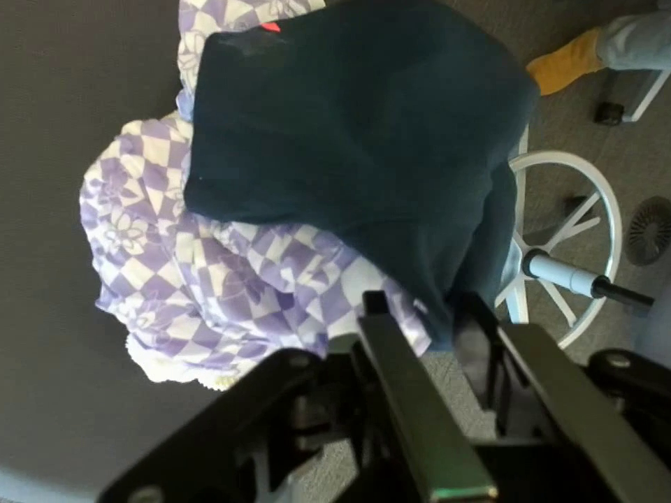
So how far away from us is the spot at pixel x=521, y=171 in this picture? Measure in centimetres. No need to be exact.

116 cm.

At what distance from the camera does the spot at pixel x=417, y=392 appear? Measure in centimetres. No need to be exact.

10 cm.

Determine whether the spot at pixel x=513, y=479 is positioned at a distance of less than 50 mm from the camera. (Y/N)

N.

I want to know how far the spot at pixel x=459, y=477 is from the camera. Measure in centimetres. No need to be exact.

7 cm.

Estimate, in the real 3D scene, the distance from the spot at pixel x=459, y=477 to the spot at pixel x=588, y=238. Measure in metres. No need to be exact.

1.45 m.

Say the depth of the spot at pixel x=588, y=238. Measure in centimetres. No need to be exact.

137 cm.

